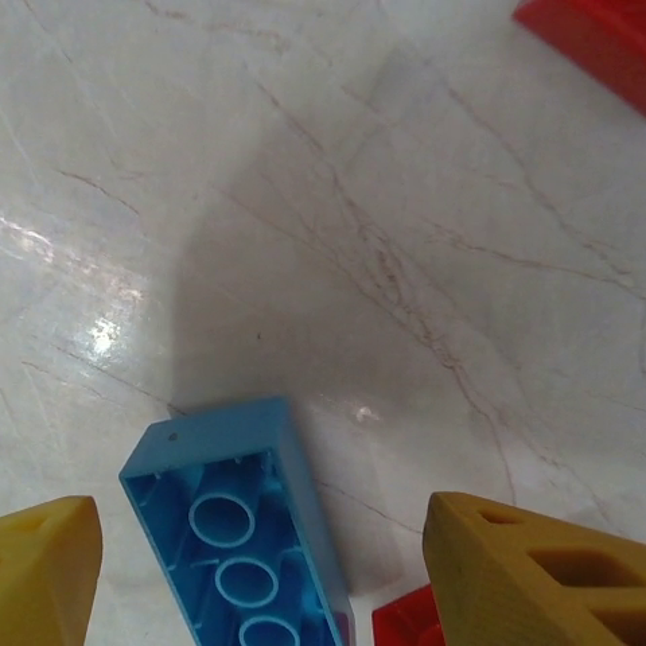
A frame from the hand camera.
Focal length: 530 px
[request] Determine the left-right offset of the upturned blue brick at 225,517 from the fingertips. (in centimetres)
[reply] left 0.7cm
